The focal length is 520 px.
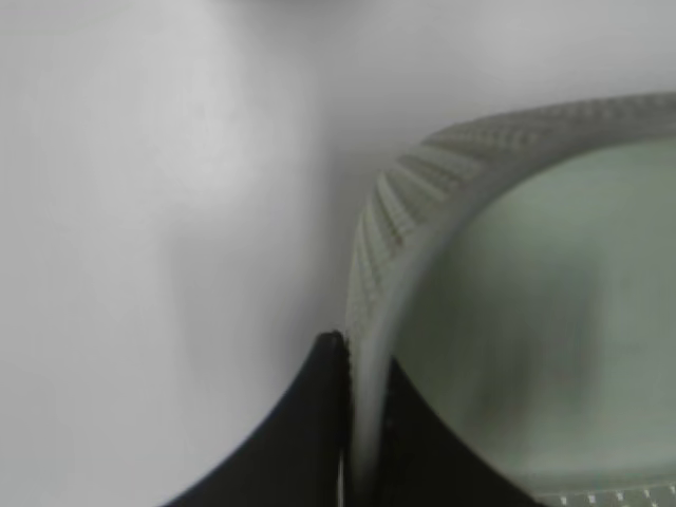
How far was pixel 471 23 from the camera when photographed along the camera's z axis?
0.596 feet

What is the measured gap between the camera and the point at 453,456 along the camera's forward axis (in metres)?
0.07

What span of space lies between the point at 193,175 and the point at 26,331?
83 mm

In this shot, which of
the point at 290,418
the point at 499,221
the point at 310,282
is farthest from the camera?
the point at 310,282

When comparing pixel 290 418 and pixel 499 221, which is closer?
pixel 290 418

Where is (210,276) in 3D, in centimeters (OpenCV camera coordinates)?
(-4.8, 1.5, 19.6)

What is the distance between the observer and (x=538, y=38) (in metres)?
0.19

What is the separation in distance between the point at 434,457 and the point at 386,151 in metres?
0.14

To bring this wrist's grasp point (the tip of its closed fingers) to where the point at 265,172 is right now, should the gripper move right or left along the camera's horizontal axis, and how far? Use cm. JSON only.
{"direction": "left", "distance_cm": 2.9}

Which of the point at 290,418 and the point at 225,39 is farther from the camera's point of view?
the point at 225,39

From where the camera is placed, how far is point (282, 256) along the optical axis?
0.651ft

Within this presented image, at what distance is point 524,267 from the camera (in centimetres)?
17.1

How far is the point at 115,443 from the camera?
210mm

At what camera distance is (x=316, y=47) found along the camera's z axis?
0.577 feet

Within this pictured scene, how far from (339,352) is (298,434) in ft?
0.10

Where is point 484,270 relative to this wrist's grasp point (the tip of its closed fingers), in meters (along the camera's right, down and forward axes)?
(0.045, -0.024, 0.049)

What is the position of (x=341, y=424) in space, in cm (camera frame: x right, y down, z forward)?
(0.1, 3.4, 9.6)

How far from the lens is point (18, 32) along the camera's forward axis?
0.16m

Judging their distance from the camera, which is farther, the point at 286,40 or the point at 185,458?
the point at 185,458

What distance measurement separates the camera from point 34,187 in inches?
6.92

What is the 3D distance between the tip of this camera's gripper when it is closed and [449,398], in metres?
0.06

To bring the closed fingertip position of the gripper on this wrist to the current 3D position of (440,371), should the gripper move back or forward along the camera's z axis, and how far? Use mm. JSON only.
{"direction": "forward", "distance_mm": 49}

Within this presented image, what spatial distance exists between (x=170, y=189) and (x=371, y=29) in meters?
0.09

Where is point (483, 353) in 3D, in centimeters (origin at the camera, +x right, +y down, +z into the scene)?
(4.8, 3.9, 17.3)

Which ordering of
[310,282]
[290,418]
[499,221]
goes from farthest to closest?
[310,282] → [499,221] → [290,418]

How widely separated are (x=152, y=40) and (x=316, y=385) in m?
0.13

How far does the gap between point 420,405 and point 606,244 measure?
4.55 inches
